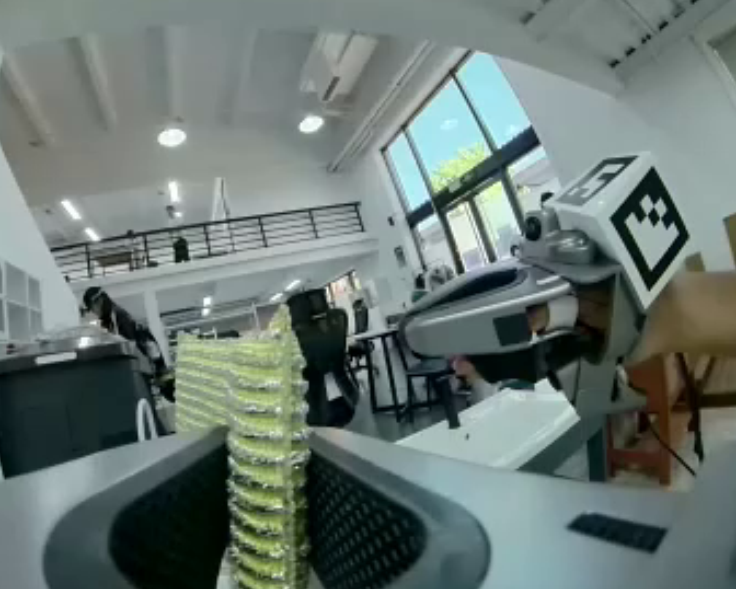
[request] Which is farther from the spot the photo was taken from, pixel [548, 104] or pixel [544, 154]? Format: JSON
[reply] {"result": "pixel [544, 154]"}
[request] Which is farther from the spot the photo was taken from, pixel [507, 99] or pixel [189, 193]? Format: JSON
[reply] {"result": "pixel [189, 193]"}
[request] Which is farther from the spot the photo was taken from, pixel [423, 145] or pixel [125, 165]? Format: JSON
[reply] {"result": "pixel [423, 145]"}
[request] Give me the range from the camera to pixel [458, 244]. Report lengths in feet. Roughly is fine. Format: JSON
[reply] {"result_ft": 20}
[request] Distance, pixel [458, 244] to pixel [423, 145], in feet? Roughly is fine. Format: JSON
[reply] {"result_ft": 6}
[request] Pixel [189, 193] to pixel [544, 154], how far, in feet? Roughly is fine. Format: JSON
[reply] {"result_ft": 19}
[request] How far off is pixel [507, 99] from pixel [125, 165], in feet? Roughly is fine. Format: JSON
[reply] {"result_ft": 21}
